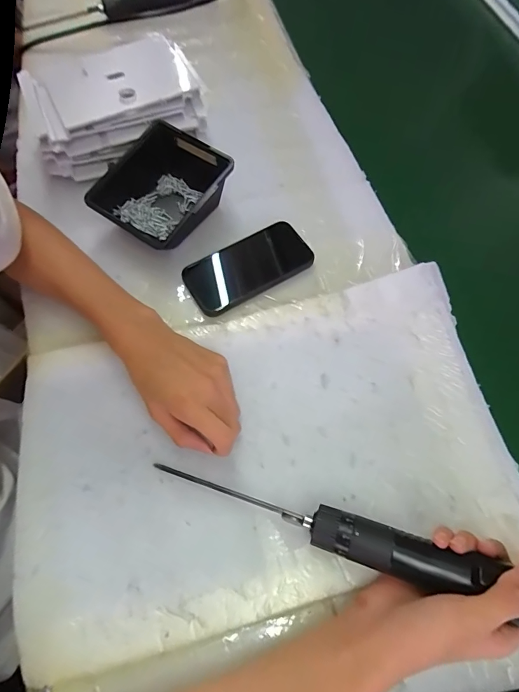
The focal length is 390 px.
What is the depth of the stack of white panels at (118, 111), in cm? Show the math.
Edges: (34, 132), (200, 85)
Physical size ≈ 21.7 cm
Apparent size = sqrt((200 - 34)^2 + (132 - 85)^2) = 173 px
Distance from the camera = focal length * physical size / apparent size = 390 * 21.7 / 173 = 48.9 cm
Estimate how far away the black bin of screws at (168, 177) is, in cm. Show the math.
Edges: (195, 137), (132, 235)
Physical size ≈ 13.9 cm
Apparent size = sqrt((195 - 132)^2 + (235 - 137)^2) = 117 px
Distance from the camera = focal length * physical size / apparent size = 390 * 13.9 / 117 = 46.3 cm
